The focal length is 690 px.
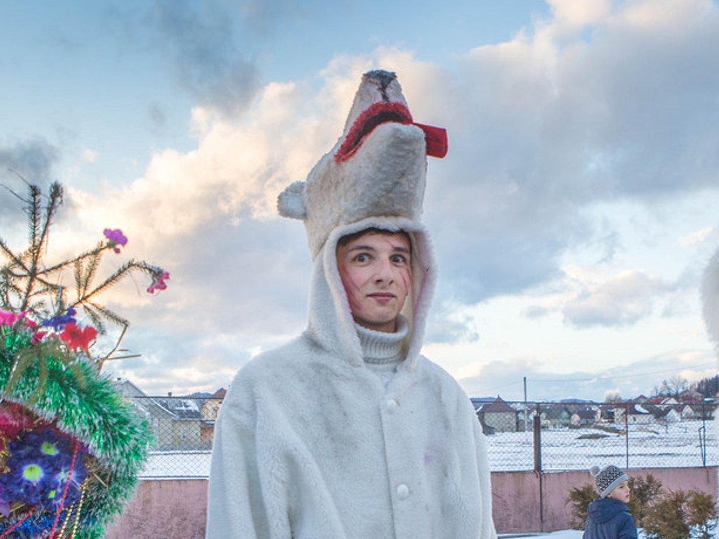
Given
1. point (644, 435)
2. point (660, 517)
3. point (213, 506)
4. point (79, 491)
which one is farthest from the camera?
point (644, 435)

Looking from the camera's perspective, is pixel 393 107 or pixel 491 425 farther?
pixel 491 425

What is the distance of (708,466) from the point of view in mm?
10852

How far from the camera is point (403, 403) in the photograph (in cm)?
186

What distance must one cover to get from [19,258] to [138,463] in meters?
0.72

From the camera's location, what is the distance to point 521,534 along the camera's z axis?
9.71 m

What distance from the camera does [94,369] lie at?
2023 millimetres

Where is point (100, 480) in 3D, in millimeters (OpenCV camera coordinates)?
(-755, 620, 2054)

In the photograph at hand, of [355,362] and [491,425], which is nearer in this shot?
[355,362]

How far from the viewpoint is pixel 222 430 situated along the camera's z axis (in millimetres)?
1729

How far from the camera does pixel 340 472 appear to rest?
5.70ft

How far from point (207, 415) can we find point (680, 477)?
7.60 meters

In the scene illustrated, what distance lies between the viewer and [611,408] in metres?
11.4

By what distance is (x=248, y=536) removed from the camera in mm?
1600

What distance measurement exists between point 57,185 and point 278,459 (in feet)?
3.87

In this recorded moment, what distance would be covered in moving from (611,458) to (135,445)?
34.9 ft

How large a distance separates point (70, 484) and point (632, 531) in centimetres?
394

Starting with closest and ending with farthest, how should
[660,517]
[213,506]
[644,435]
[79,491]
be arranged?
1. [213,506]
2. [79,491]
3. [660,517]
4. [644,435]

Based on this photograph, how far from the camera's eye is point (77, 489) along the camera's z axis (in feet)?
6.53

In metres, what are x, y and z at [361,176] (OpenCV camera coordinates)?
(0.01, -0.26, 1.93)

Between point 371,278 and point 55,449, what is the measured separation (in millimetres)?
989

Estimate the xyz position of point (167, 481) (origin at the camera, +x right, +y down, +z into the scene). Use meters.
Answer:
(-2.60, 2.90, 9.49)

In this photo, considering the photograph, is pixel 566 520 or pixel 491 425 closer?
pixel 566 520
